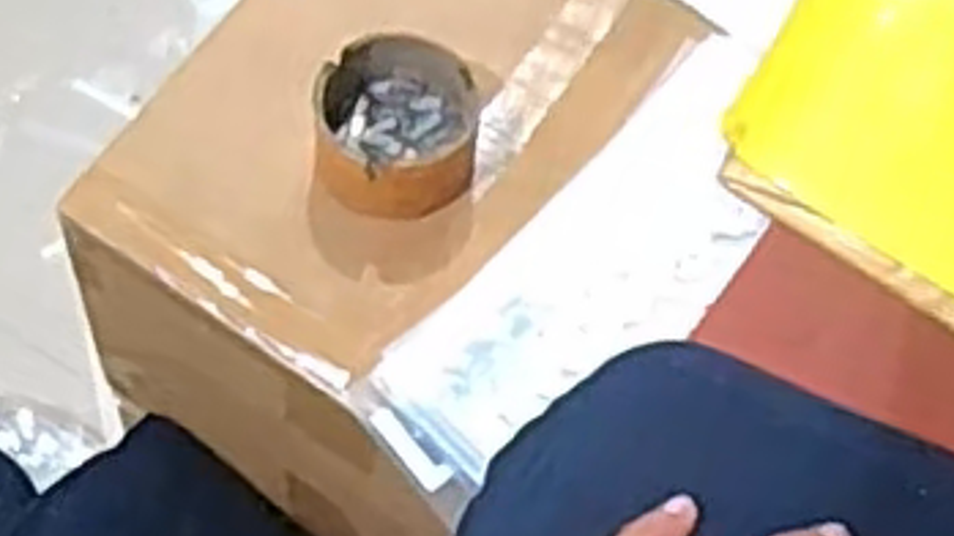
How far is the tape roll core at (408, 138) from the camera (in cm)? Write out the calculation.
Edge pixels: (397, 32), (397, 221)
True span: about 9.5 cm
Span in the image = 221 - 32 = 189 px
Focal length: about 1520 px
Depth = focal length * true span / span in the image = 1520 * 9.5 / 189 = 76.4 cm
